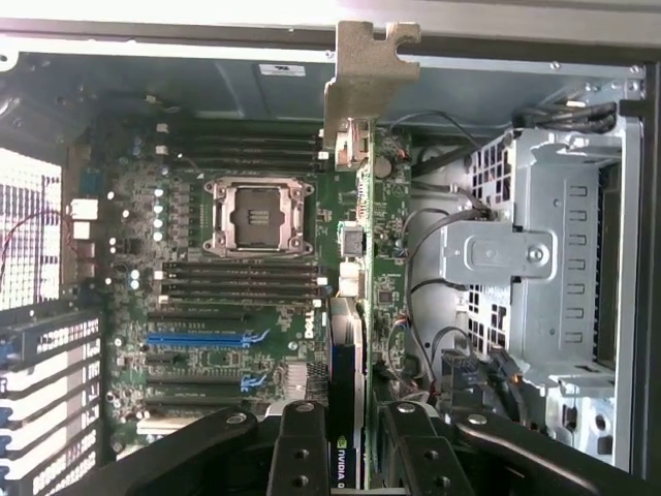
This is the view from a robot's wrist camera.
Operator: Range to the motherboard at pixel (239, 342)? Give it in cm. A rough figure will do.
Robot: Roughly 38 cm from the viewpoint.
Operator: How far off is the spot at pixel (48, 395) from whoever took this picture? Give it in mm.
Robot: 303 mm from the camera.
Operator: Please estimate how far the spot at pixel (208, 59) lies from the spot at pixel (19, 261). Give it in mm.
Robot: Best guess: 201 mm.
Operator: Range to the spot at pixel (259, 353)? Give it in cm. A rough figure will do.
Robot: That's 39 cm.
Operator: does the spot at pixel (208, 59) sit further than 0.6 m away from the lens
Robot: no
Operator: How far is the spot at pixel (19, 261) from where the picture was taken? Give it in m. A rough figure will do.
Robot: It's roughly 0.29 m from the lens.
